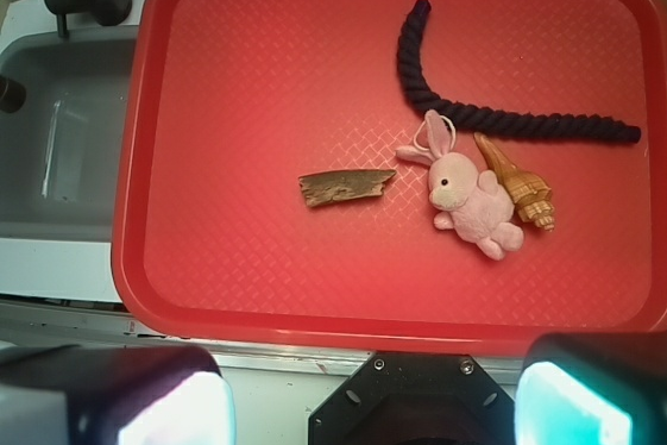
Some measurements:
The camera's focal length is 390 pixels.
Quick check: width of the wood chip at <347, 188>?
2.2 cm.
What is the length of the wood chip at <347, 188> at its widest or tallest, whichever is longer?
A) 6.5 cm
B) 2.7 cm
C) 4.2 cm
A)
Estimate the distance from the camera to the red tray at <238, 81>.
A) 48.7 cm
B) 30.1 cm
B)
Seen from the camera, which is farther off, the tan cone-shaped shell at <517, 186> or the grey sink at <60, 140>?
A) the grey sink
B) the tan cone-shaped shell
A)
